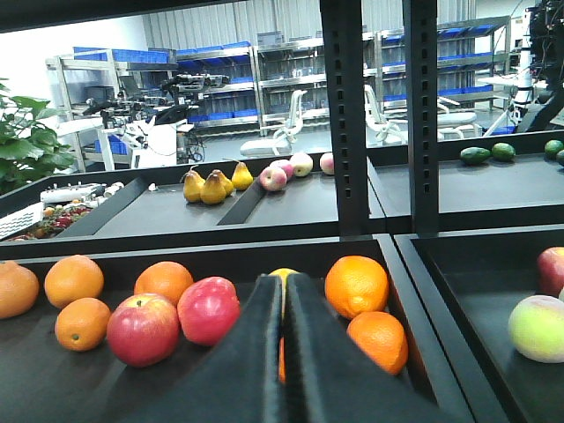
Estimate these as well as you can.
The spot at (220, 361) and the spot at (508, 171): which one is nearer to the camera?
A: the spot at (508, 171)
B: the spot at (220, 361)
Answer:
B
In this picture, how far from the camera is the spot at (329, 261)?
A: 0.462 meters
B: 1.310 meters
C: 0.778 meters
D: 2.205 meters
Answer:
C
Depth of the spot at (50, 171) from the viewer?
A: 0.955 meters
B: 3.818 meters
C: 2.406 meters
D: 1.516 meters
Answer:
C
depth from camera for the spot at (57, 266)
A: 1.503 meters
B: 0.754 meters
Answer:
B
